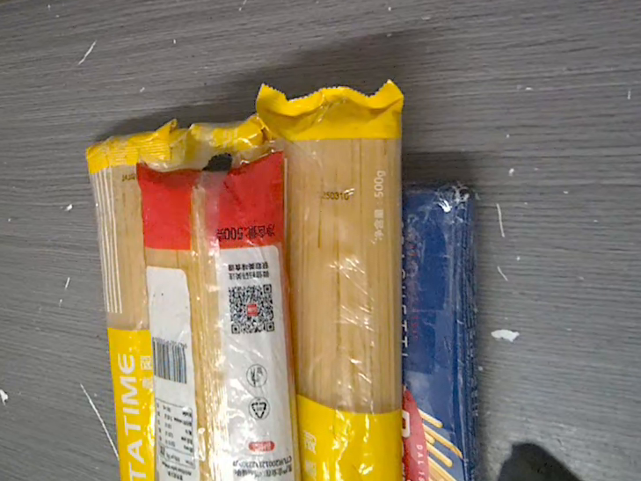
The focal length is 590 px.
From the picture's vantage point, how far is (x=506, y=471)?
10.8 cm

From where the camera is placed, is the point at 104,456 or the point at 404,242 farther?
the point at 104,456

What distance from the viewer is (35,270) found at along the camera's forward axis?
481mm

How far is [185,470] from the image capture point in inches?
13.20

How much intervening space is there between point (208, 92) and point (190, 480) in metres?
0.22

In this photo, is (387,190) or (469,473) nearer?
(387,190)

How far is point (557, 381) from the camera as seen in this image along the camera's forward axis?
0.34 metres

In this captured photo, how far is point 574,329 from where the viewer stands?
1.105ft

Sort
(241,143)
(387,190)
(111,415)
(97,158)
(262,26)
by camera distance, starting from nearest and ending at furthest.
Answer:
(387,190), (241,143), (262,26), (97,158), (111,415)

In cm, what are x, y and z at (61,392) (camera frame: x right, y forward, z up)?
(-21.5, 48.5, -11.5)

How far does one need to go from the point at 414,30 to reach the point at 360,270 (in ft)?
0.44

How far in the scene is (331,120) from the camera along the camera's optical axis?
0.31m

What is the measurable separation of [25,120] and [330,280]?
0.32m

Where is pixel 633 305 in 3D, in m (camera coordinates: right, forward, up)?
(0.149, 0.325, -0.026)

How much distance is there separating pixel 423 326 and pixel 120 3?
0.987ft

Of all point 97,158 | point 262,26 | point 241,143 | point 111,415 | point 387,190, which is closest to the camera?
point 387,190

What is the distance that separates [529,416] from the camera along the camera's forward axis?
0.35 m

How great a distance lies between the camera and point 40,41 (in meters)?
0.45

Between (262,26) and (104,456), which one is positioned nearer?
(262,26)

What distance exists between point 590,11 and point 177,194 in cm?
23.1

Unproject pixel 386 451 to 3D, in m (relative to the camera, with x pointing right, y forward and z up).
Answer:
(0.029, 0.329, -0.096)

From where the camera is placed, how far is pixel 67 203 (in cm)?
46.0

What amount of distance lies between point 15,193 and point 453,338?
0.37 meters
